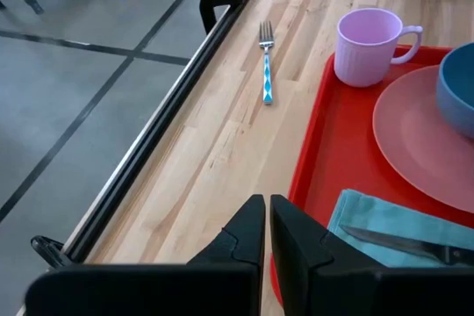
Which side would I find the black-handled knife seen at x=449, y=254 on relative to my fingers, left or right? right
Which side would I find the teal napkin seen at x=363, y=211 on relative to my fingers, left or right? right
Which side would I find the pink plate seen at x=428, y=153 on relative to my fingers, left or right? right
Which side would I find the red tray seen at x=342, y=163 on relative to my fingers, left or right? right
Given the gripper's current pointing direction, how far ahead of the fingertips is the red tray seen at x=342, y=163, in m? Digits only. 0.276
Give the depth of the teal napkin seen at x=363, y=211 relative to the camera. (in m) Digits only. 0.349
In the wrist camera, up or down from the end effector centerline, how far is the teal napkin seen at x=363, y=211, in m? down by 0.123
